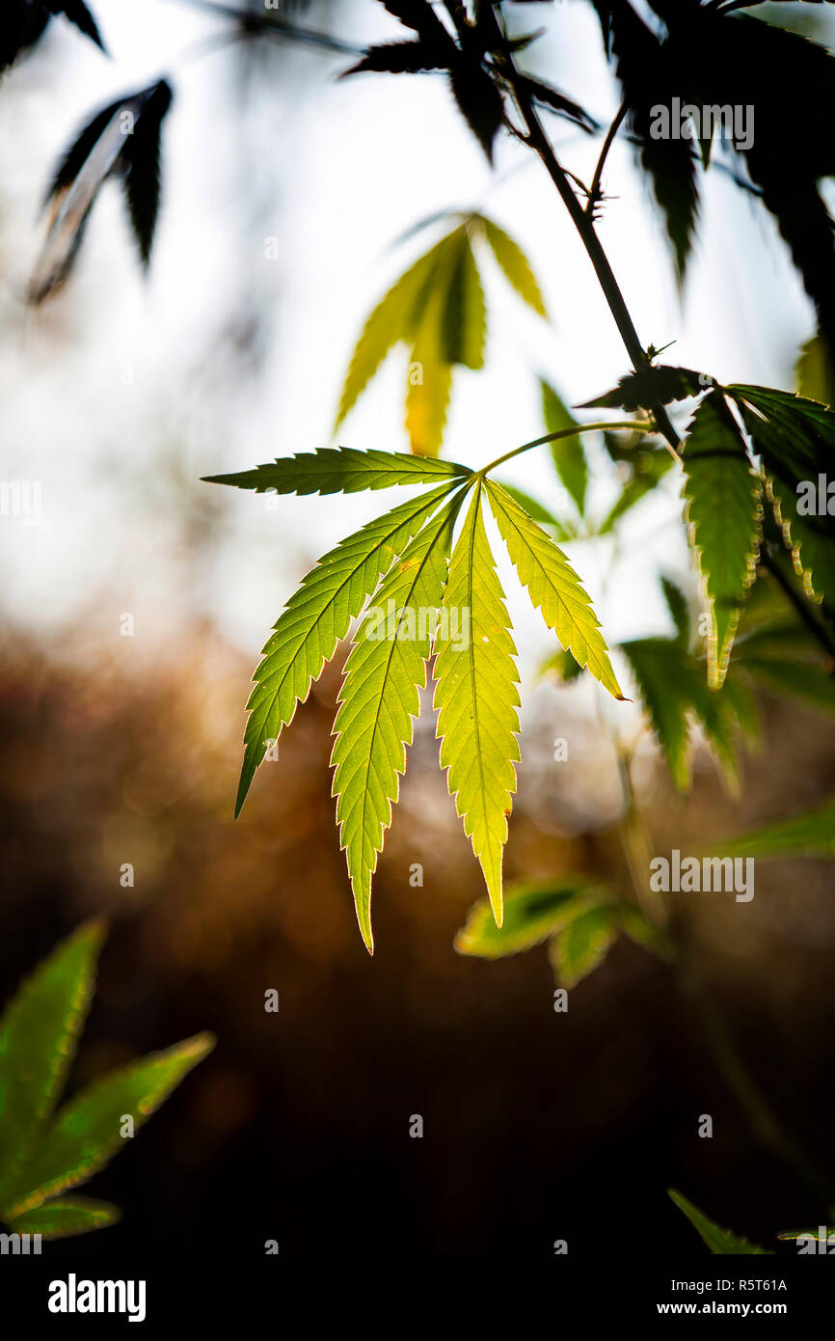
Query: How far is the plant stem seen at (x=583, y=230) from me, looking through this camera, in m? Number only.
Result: 0.183
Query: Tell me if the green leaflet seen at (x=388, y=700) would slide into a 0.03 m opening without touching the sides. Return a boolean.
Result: true
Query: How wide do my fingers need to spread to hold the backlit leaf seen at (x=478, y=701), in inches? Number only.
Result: 0.7
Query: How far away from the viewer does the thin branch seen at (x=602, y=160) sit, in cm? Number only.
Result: 18.4
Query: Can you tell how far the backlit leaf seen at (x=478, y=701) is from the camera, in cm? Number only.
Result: 19.8
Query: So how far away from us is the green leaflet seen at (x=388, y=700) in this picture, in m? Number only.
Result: 0.199
